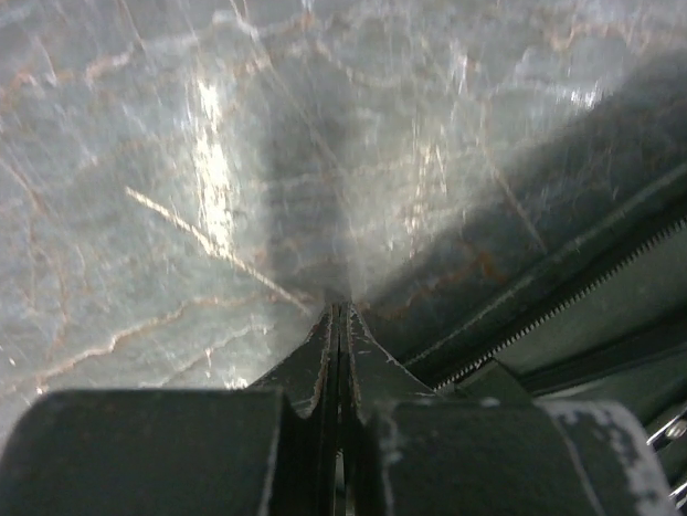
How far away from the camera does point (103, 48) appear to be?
0.365ft

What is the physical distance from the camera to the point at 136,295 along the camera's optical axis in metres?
0.142

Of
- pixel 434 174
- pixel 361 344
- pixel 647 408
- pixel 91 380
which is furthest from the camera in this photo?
pixel 647 408

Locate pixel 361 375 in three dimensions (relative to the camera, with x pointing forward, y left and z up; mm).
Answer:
(88, -4, -24)

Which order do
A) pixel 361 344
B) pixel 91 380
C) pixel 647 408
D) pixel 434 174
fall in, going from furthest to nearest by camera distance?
pixel 647 408
pixel 91 380
pixel 434 174
pixel 361 344

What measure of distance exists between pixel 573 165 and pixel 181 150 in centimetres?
11.9

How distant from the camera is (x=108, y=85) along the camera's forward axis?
4.54 inches

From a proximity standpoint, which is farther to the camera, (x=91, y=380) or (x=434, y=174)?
(x=91, y=380)

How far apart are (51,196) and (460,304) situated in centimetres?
13.5

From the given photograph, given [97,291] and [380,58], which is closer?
[380,58]

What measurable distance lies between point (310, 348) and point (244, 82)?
0.073m

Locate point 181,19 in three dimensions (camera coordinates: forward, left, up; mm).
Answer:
(110, 41, 61)

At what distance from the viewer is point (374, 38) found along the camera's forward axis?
11.6 cm

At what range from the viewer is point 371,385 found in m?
0.083

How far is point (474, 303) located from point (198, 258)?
0.096 metres

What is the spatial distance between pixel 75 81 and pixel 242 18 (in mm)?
47

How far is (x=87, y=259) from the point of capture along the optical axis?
0.136 metres

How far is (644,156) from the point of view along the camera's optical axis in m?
0.136

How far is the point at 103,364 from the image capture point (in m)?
0.153

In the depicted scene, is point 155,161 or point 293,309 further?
point 293,309

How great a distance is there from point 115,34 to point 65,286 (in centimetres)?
7.9

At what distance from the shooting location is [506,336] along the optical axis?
0.514 ft

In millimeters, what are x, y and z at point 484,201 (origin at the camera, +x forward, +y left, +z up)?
(138, -45, 18)
